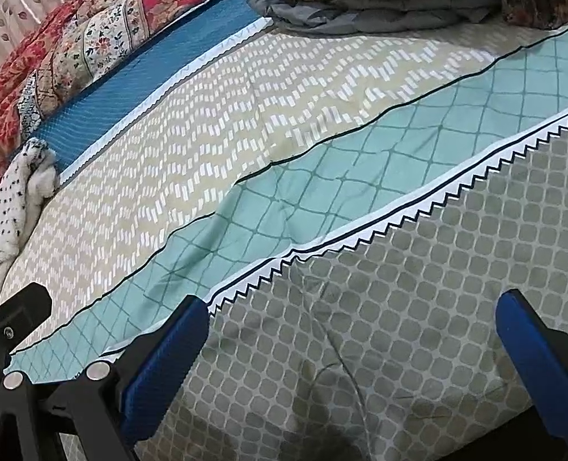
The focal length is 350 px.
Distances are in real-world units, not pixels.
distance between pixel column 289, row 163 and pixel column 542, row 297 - 17.0 centimeters
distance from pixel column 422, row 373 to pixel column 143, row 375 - 10.8 centimeters
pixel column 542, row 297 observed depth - 11.5 centimeters
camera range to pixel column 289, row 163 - 22.6 centimeters
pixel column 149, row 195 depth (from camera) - 30.5 centimeters
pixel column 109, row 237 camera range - 30.8 centimeters
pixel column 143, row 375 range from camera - 7.6 centimeters
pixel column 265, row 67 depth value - 32.4 centimeters
